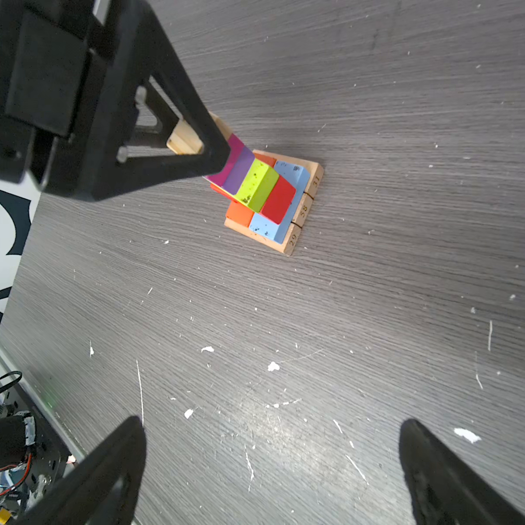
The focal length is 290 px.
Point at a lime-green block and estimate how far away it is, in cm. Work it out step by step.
Location: (261, 177)
Endpoints: (245, 205), (268, 165)
Size in pixels = √((268 - 245)² + (205 - 165)²) = 46 px
True size ≈ 2.9 cm
Depth = focal length × true size / size in pixels = 290 × 2.9 / 46 = 18.3 cm
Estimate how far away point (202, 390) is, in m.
0.28
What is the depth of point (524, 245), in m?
0.18
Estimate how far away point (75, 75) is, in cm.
9.5
